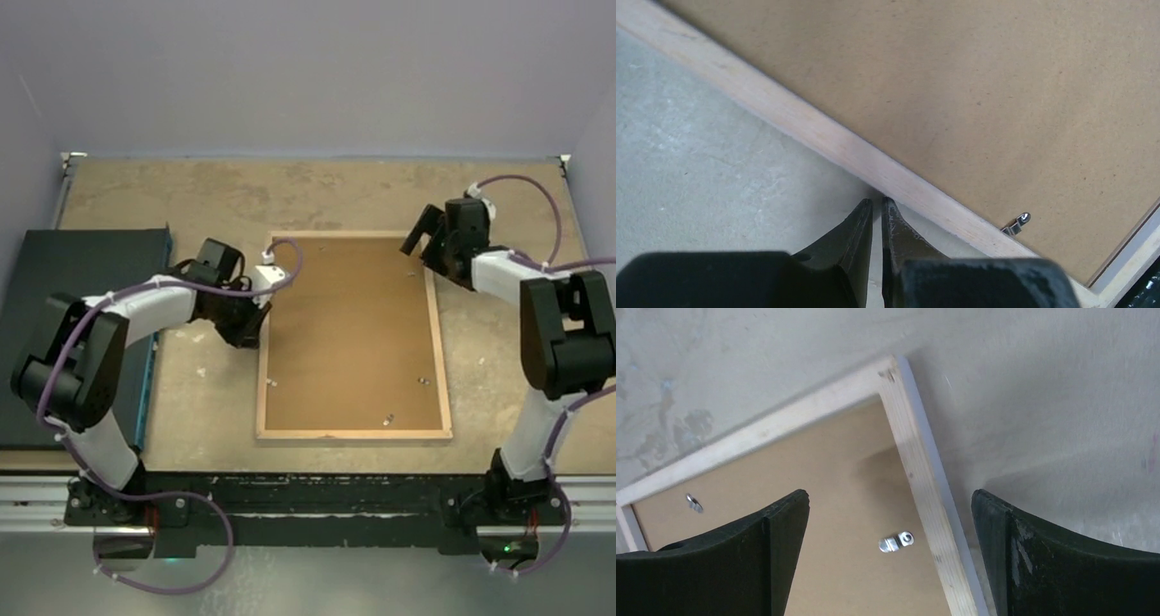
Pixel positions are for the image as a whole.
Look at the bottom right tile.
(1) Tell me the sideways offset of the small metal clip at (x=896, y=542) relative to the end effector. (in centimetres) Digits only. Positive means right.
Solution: 0.4
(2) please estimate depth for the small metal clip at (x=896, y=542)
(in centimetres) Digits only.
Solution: 18.1
